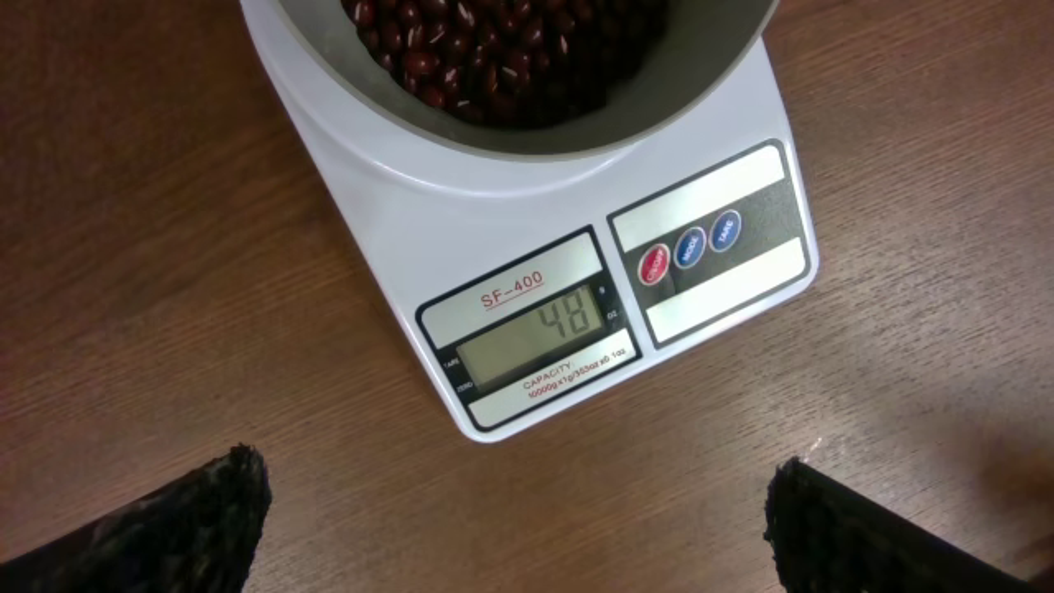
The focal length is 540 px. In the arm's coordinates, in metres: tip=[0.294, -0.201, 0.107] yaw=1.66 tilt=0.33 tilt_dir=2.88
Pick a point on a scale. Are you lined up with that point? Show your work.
Scale: pixel (565, 269)
Going straight down, the gripper lands at: (492, 352)
Offset right in the image: about 0.026 m
Offset up in the image: about 0.030 m
Image right, in the arm's axes = (cos(yaw), sin(yaw)) = (cos(1.66), sin(1.66)) = (-0.089, 0.996)
Image up, in the arm's axes = (-sin(yaw), cos(yaw)) = (-0.996, -0.089)
Move = offset right * image right + offset up * image up = 0.026 * (-0.089, 0.996) + 0.030 * (-0.996, -0.089) = (-0.032, 0.023) m
Target = tip + move = (0.294, -0.201) + (-0.032, 0.023) = (0.262, -0.178) m
Distance to move = sqrt((-0.032)^2 + 0.023^2) = 0.039 m
Lined up (within 0.02 m)? 0.039 >= 0.02, so no
